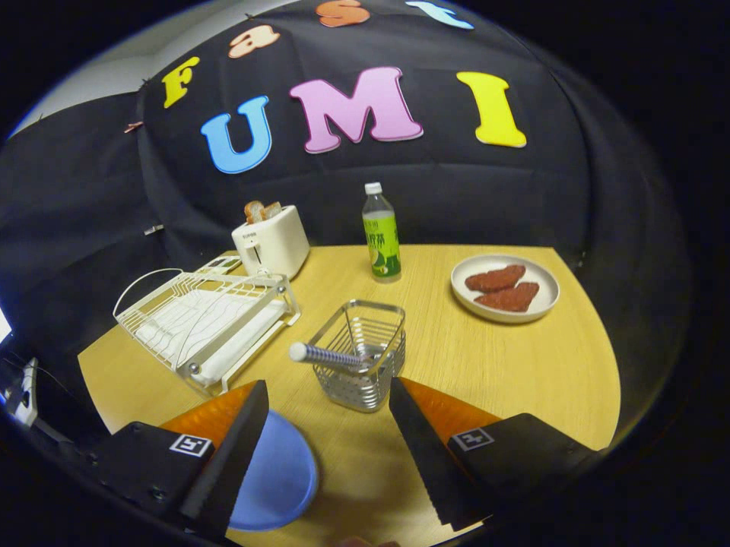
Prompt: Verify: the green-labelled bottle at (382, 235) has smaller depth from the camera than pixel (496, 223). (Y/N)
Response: Y

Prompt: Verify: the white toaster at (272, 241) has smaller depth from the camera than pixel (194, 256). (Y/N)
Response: Y

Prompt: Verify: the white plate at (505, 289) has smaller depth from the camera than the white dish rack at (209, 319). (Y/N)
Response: Y

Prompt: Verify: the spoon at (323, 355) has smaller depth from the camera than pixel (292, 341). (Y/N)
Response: Y

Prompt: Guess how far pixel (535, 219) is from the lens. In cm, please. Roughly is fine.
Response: About 61 centimetres

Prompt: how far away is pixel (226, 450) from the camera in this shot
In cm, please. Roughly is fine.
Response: About 6 centimetres

